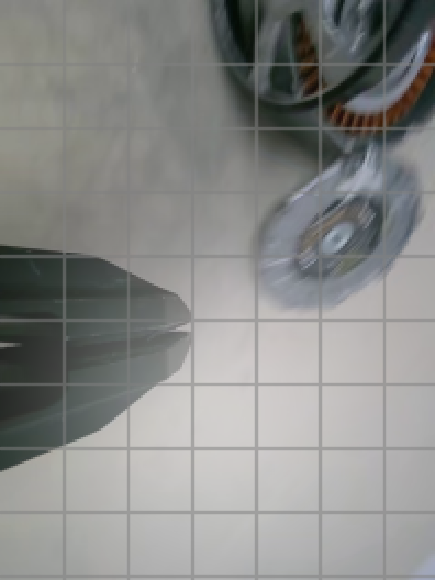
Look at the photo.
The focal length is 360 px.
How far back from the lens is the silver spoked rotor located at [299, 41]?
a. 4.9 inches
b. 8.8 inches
a.

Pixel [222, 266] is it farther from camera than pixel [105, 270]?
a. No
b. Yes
b.

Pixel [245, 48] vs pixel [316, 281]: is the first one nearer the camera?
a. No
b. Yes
b.

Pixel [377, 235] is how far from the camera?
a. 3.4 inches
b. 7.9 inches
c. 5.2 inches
b.

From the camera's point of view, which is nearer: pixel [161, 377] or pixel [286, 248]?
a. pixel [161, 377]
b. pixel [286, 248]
a.

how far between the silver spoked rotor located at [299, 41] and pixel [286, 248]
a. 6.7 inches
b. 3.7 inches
b.

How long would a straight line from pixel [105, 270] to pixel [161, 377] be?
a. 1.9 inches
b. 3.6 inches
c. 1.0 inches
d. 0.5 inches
c.

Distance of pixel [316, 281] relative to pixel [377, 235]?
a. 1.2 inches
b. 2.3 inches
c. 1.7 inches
c.

